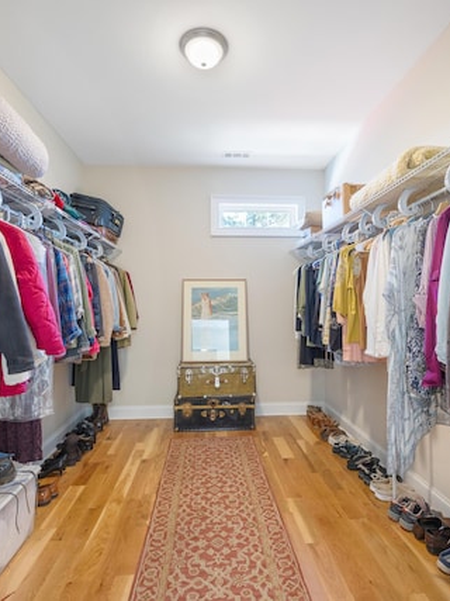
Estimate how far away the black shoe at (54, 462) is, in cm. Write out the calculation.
Opposite edges: (38, 477), (67, 454)
Actual span across the view ≈ 24.6 cm
Span in pixels = √((67 − 38)² + (477 − 454)²) = 37 px
Focal length ≈ 340 px
Distance from the camera = focal length × actual span / span in pixels = 340 × 24.6 / 37 = 226.1 cm
